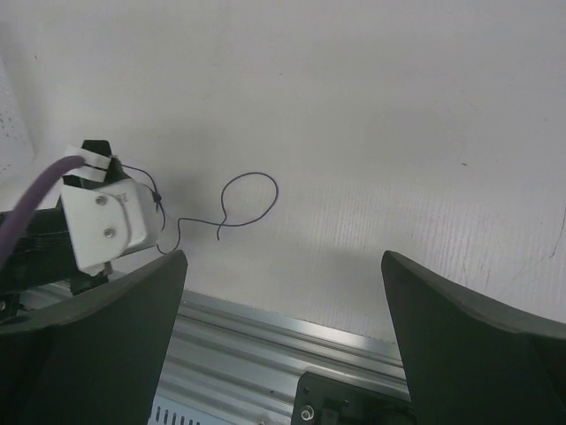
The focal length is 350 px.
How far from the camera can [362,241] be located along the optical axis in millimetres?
347

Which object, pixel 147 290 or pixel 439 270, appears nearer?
pixel 147 290

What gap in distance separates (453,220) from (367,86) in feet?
0.519

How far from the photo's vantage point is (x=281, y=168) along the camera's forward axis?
376 millimetres

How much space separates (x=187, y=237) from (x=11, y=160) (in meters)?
0.273

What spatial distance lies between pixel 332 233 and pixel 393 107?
0.140 meters

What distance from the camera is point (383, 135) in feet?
1.134

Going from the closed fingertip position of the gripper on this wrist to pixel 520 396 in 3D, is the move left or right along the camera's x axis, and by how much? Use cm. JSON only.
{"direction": "right", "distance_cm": 4.5}

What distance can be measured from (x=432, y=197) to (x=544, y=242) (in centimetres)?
10.0

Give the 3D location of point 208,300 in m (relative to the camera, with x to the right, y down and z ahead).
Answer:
(-0.087, 0.096, 0.397)

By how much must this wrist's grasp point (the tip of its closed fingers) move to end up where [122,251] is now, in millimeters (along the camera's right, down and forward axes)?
(-93, 3, 52)

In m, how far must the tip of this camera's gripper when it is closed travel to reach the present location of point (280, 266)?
0.224

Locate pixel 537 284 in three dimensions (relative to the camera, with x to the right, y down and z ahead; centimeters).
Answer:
(22.3, 5.9, 30.1)

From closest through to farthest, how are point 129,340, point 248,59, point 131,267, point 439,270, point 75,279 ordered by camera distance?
point 129,340, point 75,279, point 439,270, point 248,59, point 131,267

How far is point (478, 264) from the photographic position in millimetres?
315

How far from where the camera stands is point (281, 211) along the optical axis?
37.3 centimetres

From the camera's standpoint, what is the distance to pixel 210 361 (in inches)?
15.36

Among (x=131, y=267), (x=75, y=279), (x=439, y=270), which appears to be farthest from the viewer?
(x=131, y=267)

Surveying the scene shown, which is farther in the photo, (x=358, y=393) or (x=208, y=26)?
(x=208, y=26)

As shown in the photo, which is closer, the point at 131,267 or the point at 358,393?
the point at 358,393

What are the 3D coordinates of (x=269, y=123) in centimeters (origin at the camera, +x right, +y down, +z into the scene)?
(-1.6, -10.4, 38.2)

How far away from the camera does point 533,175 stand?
0.305 metres

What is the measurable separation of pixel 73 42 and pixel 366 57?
0.405 metres

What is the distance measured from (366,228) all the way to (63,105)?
443 mm

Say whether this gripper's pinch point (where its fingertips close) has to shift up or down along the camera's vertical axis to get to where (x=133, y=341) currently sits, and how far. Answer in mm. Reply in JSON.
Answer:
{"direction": "down", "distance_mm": 19}

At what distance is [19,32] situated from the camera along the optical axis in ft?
1.668

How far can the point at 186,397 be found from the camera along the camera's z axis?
39.6 centimetres
